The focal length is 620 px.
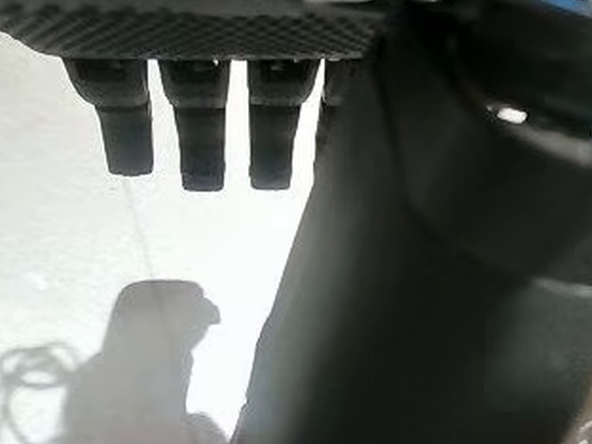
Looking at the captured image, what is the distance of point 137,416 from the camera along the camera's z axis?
1.947 ft

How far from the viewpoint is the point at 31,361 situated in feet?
1.933

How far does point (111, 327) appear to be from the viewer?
2.016 feet

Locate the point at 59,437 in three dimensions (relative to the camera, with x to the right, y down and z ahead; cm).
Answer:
(-22.0, 20.0, 57.3)

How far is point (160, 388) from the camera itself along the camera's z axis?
605mm

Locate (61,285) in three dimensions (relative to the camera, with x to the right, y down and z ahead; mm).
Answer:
(-238, 64, 618)

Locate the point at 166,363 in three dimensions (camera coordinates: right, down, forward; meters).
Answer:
(-0.130, 0.140, 0.614)

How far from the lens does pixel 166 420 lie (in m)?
0.597

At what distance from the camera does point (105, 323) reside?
0.615 m

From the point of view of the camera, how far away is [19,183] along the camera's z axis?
2.110 ft

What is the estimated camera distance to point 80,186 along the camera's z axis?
655mm

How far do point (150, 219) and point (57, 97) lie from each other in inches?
7.14

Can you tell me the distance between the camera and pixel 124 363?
60.6cm
